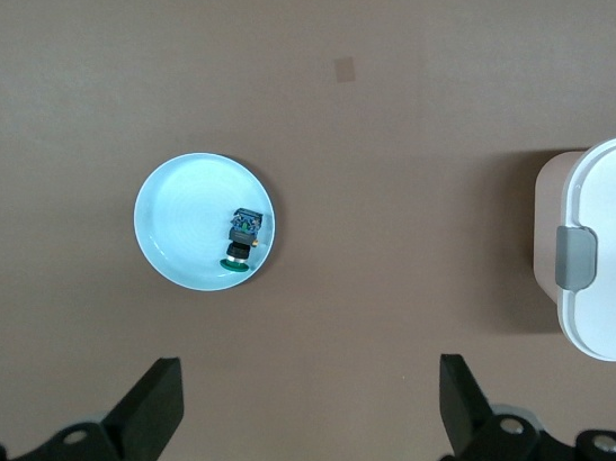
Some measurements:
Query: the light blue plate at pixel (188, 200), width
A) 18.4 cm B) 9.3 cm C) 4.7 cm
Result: A
